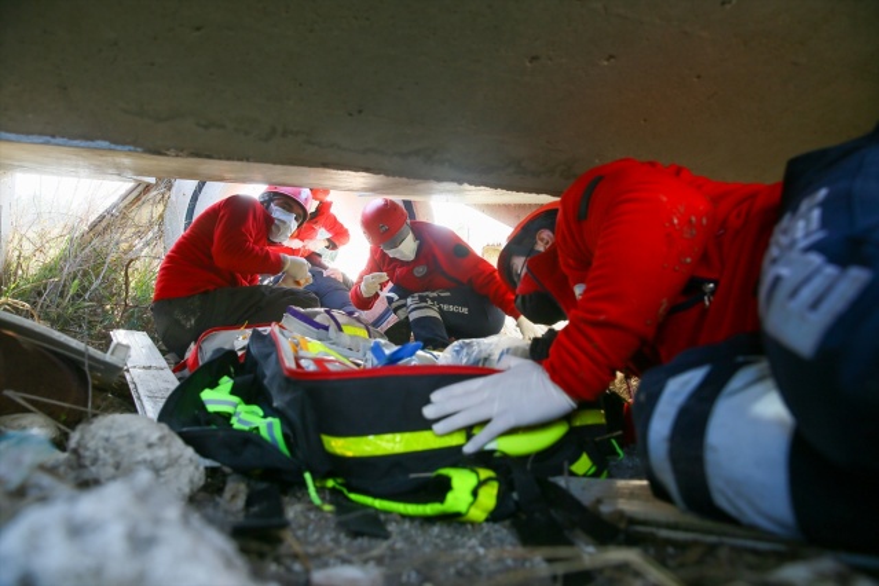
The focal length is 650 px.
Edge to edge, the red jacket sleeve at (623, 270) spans 17 centimetres.
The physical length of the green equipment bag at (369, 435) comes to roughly 59 centimetres.
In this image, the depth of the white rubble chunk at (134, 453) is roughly 76 centimetres.
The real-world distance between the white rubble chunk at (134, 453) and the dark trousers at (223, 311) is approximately 125 centimetres.
